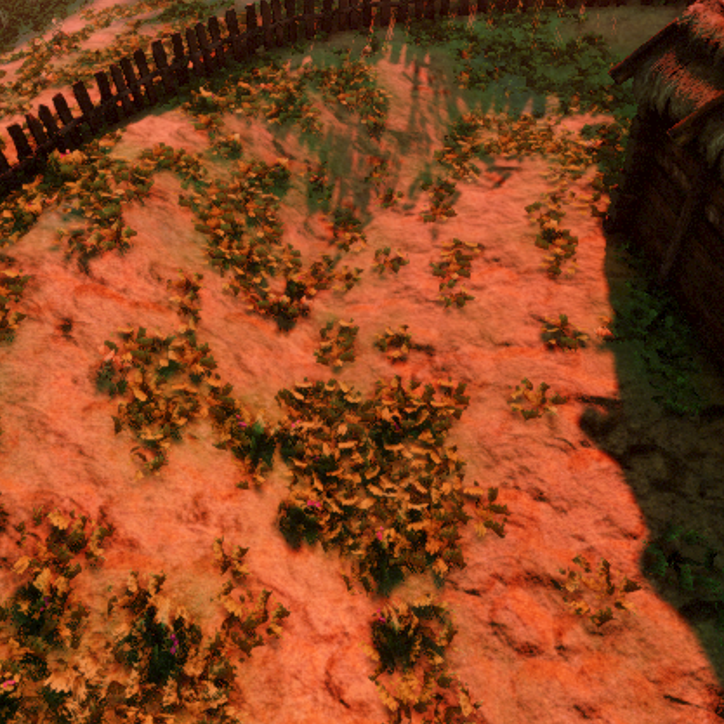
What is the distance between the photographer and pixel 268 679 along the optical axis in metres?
6.78

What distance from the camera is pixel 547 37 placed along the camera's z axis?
15.9 metres

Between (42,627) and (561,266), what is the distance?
10247 millimetres

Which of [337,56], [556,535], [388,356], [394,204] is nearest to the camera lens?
[556,535]

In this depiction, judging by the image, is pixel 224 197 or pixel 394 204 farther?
pixel 394 204

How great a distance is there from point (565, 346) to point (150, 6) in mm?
21368

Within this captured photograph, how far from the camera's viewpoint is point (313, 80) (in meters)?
14.1

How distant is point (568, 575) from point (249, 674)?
4.17 meters

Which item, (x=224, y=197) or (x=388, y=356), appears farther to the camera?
(x=224, y=197)

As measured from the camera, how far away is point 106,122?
11.4m

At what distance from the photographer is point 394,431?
9273 mm

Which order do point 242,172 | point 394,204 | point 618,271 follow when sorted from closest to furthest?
point 618,271 < point 242,172 < point 394,204

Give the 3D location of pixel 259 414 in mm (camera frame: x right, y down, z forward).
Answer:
(-1636, 776, 8690)

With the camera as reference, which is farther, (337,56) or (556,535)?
(337,56)

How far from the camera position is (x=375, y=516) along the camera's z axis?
8568 mm

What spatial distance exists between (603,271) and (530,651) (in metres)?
6.89

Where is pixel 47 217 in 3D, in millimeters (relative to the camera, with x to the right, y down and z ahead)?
(-5608, -2558, 9026)

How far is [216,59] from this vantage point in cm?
1401

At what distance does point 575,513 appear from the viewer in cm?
842

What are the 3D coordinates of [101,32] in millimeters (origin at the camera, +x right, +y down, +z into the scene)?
(-8034, -10189, 15159)

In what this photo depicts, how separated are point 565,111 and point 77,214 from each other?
1263 cm

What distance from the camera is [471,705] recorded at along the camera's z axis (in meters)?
7.14

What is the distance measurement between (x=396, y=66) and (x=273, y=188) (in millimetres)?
5858
